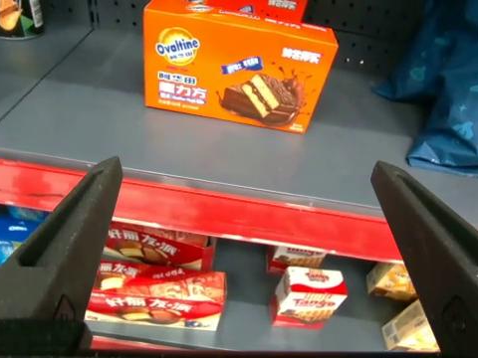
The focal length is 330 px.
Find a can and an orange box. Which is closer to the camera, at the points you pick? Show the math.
Can: pixel (14, 20), depth ≈ 41.3 cm
Orange box: pixel (238, 65), depth ≈ 33.8 cm
Compare the depths: 33.8 < 41.3
Answer: orange box
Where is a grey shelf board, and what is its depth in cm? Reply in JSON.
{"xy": [198, 152], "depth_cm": 33.0}
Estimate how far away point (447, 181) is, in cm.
34.9
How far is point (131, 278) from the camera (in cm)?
55.6
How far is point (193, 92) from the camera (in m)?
0.36
